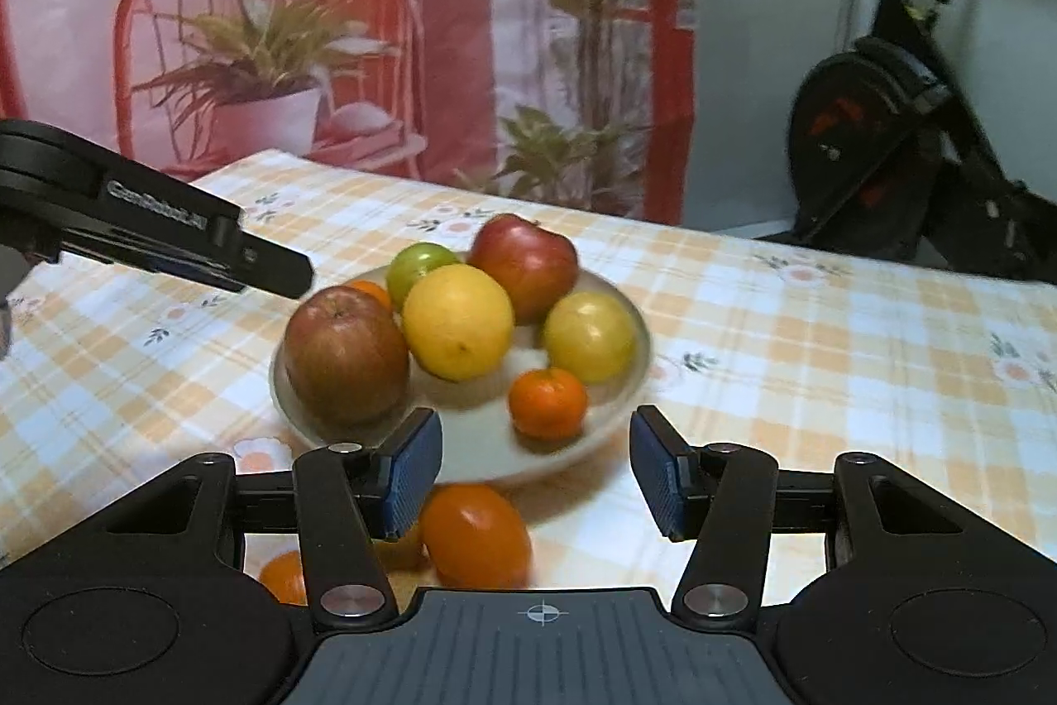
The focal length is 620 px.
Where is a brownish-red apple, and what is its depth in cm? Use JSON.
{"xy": [533, 261], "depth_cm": 33.0}
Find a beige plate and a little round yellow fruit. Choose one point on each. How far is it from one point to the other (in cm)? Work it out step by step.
Beige plate: at (483, 448), depth ≈ 27.5 cm
Little round yellow fruit: at (456, 310), depth ≈ 29.2 cm
Offset in the image plane ≈ 6.4 cm
Depth offset = 29.2 - 27.5 = 1.7 cm
Distance = √(offset in the image plane² + depth offset²) = √(6.4² + 1.7²) = 6.6 cm
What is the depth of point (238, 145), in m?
0.72
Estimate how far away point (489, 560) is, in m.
0.20
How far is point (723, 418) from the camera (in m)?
0.29
